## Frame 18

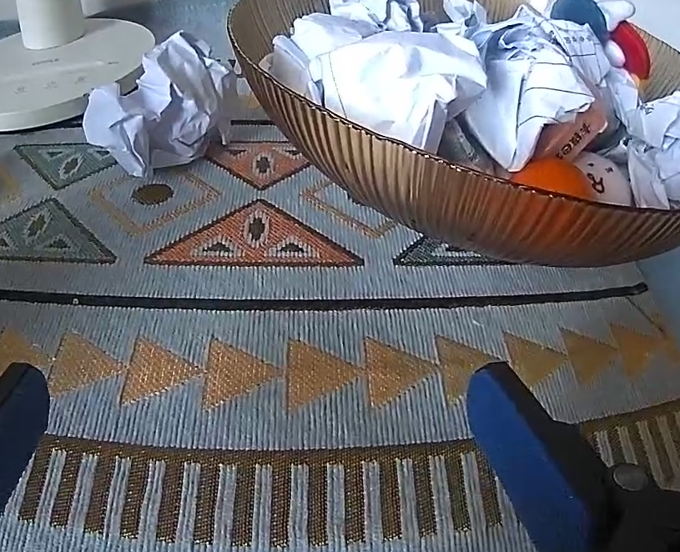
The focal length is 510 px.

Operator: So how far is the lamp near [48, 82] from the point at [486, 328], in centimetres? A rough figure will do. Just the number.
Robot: 28
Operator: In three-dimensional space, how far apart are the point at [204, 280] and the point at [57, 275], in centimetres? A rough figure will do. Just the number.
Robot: 6
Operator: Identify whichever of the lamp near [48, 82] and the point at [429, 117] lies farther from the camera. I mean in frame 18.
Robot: lamp near [48, 82]
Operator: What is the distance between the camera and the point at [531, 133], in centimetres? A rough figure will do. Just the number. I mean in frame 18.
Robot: 17
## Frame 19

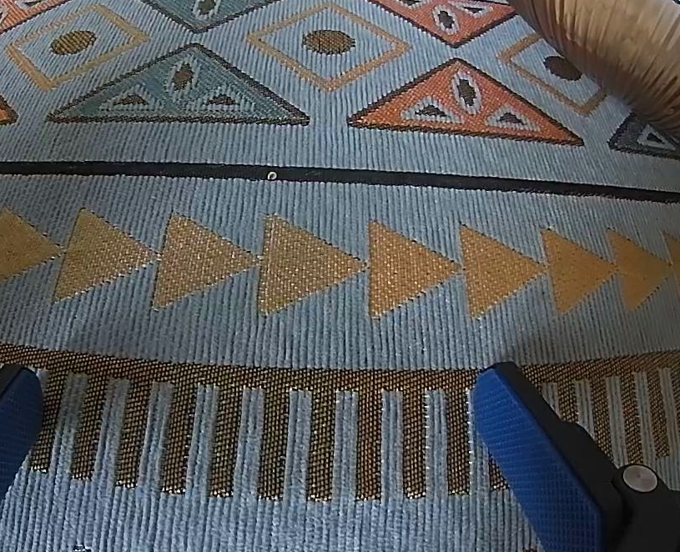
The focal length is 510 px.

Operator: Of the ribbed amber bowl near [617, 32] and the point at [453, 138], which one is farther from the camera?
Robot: point at [453, 138]
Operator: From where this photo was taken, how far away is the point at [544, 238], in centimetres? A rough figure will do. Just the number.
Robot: 15
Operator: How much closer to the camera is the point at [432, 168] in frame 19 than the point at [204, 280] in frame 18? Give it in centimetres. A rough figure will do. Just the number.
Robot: 4
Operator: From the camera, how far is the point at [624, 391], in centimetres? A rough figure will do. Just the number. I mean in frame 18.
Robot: 17
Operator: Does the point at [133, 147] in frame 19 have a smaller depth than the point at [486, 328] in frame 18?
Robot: yes
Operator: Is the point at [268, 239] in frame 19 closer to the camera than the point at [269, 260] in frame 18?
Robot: yes
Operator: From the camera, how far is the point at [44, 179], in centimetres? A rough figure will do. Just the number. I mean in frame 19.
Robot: 13
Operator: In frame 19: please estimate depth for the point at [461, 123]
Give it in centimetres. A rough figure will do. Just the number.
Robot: 16
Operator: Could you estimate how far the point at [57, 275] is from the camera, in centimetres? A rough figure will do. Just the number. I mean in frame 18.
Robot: 18
